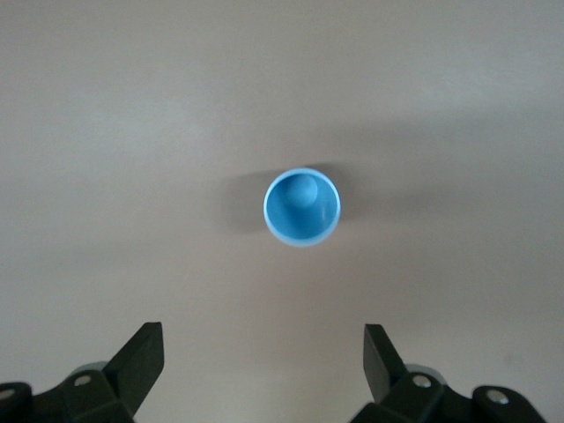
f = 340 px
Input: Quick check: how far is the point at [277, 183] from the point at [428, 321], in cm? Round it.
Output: 31 centimeters
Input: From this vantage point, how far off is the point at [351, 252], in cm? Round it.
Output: 47 centimeters
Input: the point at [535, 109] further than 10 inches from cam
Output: Yes
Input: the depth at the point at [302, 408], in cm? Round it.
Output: 53 centimeters
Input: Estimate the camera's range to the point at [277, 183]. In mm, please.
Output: 400 millimeters
